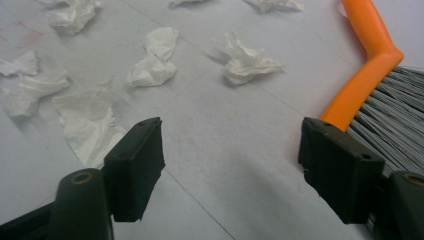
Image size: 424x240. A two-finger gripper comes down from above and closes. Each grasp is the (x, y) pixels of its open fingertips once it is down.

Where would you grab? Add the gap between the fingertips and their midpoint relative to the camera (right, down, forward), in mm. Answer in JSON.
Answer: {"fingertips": [[76, 85], [84, 111]], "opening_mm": 29, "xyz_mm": [-99, -16, 163]}

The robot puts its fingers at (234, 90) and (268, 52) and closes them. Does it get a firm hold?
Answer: Yes

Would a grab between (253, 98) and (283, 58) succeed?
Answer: No

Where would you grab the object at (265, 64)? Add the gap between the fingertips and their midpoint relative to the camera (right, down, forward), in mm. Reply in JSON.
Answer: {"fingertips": [[217, 93], [268, 42]], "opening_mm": 71, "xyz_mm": [27, -43, 173]}

